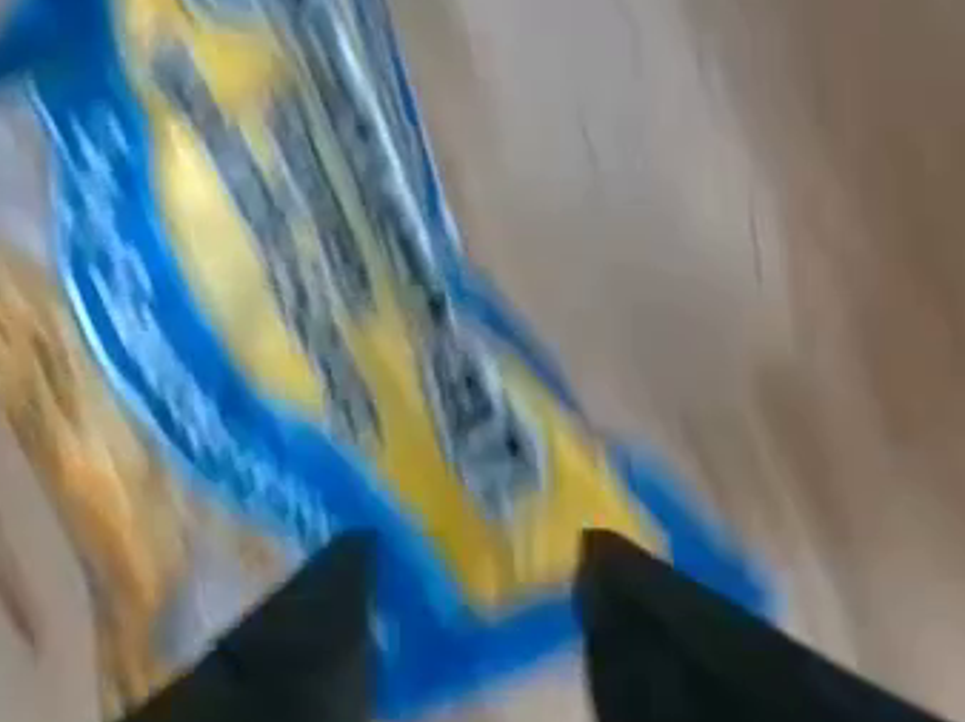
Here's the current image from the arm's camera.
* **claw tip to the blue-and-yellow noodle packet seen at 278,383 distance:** 45 mm
